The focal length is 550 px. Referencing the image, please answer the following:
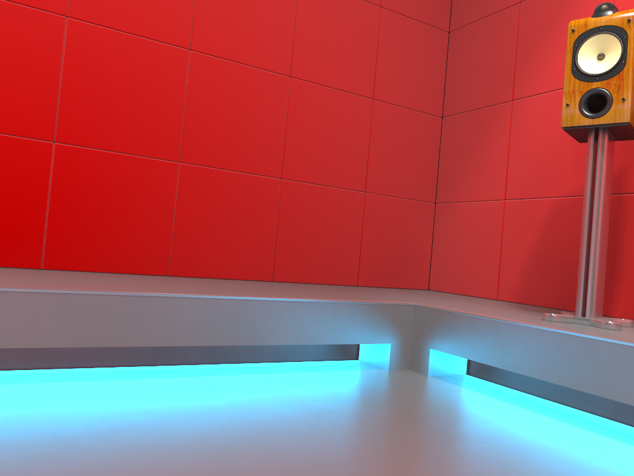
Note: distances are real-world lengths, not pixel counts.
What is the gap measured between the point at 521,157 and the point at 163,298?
6.21 ft

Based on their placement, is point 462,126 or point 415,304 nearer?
point 415,304

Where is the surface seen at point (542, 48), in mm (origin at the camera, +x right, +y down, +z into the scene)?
(1078, -906, 2623)

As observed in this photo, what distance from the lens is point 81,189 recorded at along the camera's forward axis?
86.8 inches

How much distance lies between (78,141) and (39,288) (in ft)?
3.15

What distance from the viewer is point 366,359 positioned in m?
2.12

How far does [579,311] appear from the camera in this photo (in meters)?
1.79

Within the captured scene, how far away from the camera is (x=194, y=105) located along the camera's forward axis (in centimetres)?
243

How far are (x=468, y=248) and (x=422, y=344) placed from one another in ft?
3.45

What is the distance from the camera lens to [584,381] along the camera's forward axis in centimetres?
146

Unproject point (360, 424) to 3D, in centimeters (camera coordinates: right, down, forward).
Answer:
(10, 45, 134)

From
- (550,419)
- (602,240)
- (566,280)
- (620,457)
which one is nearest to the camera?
(620,457)

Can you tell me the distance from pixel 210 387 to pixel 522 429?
848mm

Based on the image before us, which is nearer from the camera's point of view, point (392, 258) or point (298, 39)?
point (298, 39)

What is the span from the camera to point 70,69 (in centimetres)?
218

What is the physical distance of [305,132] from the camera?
2723 mm

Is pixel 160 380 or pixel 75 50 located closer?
pixel 160 380

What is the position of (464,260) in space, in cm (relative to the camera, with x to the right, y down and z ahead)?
(79, 12, 294)

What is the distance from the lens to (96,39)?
222cm

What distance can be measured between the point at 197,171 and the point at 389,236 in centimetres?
112

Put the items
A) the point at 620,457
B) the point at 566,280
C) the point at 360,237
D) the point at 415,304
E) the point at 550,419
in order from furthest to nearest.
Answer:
1. the point at 360,237
2. the point at 566,280
3. the point at 415,304
4. the point at 550,419
5. the point at 620,457

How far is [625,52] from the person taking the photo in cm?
172

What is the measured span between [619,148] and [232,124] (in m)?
1.66
